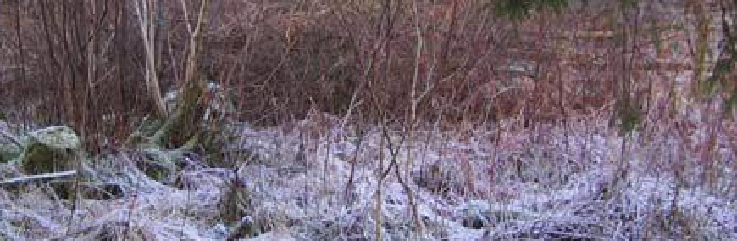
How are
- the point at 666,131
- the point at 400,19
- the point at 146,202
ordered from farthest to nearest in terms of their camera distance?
1. the point at 400,19
2. the point at 666,131
3. the point at 146,202

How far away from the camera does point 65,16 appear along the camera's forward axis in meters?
5.44

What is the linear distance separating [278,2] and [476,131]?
219cm

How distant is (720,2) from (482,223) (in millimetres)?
1969

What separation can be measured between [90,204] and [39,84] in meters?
2.14

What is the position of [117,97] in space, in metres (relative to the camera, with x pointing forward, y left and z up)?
(6.01, 1.68, 0.16)

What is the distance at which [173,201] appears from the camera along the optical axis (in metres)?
4.80

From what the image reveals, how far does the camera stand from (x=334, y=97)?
819 centimetres

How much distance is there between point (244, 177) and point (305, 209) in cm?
60

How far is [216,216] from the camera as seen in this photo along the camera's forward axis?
4734 mm

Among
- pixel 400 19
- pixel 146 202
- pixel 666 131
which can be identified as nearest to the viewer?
pixel 146 202

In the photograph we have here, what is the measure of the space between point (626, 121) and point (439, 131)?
2559 mm

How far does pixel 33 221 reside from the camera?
418 centimetres

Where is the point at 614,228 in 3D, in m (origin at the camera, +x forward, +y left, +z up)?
(4.67, -1.21, -0.54)

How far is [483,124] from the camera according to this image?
276 inches

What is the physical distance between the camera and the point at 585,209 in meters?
4.91

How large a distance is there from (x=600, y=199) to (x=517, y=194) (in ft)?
1.78

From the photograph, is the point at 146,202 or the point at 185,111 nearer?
the point at 146,202

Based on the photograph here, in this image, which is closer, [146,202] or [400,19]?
[146,202]

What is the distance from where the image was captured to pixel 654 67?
6.44 meters

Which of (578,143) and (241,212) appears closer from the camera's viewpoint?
(241,212)

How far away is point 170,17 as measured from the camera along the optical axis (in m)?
7.51

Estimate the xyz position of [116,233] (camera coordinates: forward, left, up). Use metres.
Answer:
(4.09, 1.16, -0.52)
